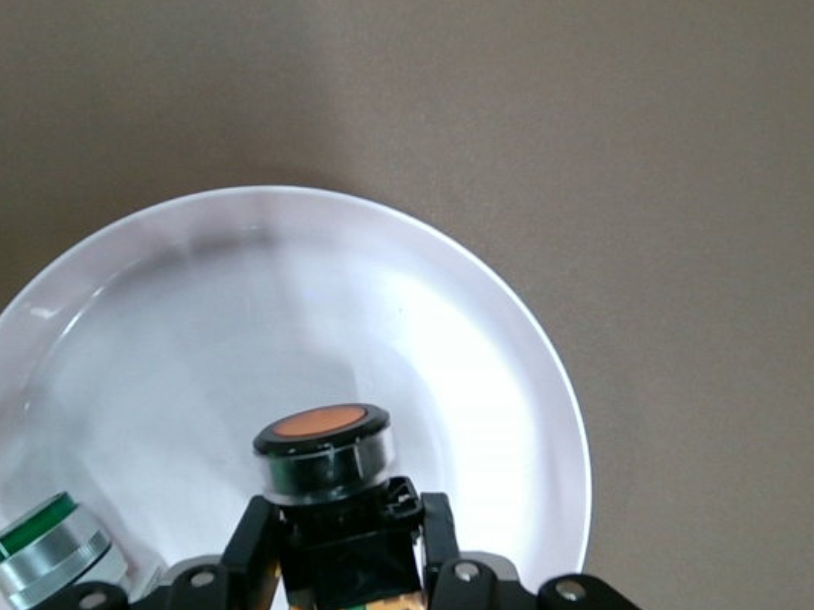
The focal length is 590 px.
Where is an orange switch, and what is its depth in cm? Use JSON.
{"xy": [326, 455], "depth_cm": 13.3}
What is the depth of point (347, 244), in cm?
17.4
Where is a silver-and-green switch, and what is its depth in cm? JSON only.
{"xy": [47, 554], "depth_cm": 15.3}
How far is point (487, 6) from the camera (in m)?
0.178
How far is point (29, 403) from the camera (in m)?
0.169
